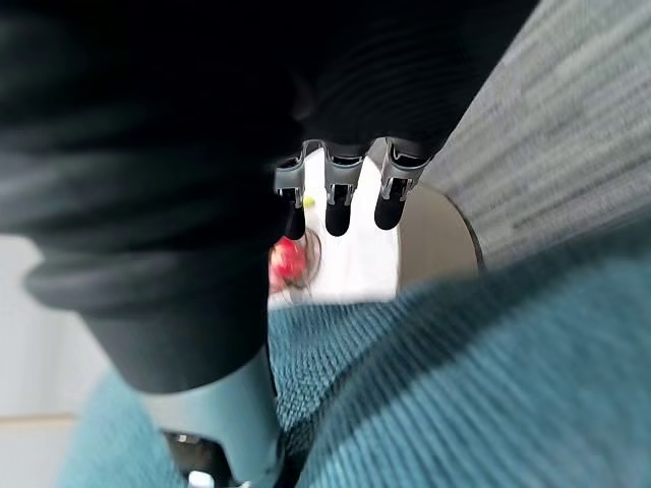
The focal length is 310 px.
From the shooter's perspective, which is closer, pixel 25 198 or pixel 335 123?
pixel 25 198

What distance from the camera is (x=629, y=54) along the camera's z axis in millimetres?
475

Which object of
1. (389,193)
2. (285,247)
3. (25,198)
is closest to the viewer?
(25,198)

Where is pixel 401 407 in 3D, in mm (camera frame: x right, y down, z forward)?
(23, 43, 87)

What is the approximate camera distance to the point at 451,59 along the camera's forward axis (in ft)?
0.21

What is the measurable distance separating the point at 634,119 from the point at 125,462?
0.72 m

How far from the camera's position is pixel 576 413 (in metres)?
0.06

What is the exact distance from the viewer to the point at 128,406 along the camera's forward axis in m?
0.15

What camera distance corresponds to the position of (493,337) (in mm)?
83

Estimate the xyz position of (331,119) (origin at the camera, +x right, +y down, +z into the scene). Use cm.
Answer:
(0.3, -3.4, 7.5)

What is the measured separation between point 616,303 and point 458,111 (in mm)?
60

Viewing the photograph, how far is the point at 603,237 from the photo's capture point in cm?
8.5

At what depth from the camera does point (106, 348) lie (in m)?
0.06

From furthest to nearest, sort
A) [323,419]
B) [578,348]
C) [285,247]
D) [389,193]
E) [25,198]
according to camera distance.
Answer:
[285,247] > [389,193] > [323,419] > [578,348] > [25,198]

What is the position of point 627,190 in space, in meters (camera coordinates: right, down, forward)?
(0.467, -0.101, 0.462)

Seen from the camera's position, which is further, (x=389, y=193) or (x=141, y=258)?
(x=389, y=193)

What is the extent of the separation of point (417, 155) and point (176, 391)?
10.9 centimetres

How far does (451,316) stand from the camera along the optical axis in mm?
98

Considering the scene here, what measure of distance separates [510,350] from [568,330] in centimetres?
1.3

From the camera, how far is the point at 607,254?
0.260 ft

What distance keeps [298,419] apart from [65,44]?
117 millimetres

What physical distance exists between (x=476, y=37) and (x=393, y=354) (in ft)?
0.29

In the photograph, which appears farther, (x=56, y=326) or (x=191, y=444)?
(x=56, y=326)
